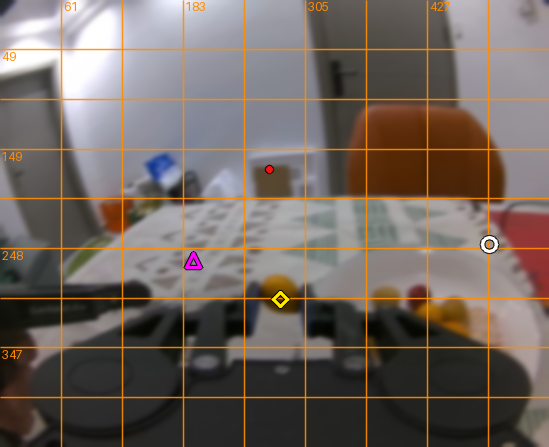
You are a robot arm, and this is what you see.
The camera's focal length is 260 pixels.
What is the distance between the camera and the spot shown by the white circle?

254 millimetres

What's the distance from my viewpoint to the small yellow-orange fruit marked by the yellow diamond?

129 millimetres

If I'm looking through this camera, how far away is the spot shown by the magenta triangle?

351 millimetres

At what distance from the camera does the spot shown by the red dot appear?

1689 millimetres

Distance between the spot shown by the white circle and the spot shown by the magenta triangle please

412 millimetres

